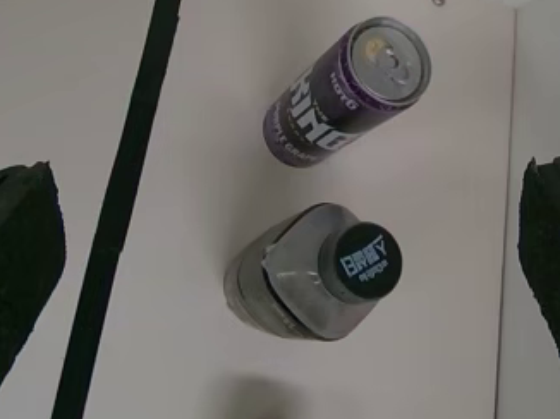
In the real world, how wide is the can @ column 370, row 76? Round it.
5 cm
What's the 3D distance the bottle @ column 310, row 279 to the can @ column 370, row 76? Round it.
12 cm
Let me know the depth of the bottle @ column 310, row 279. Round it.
35 cm
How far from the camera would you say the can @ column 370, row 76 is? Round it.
38 cm
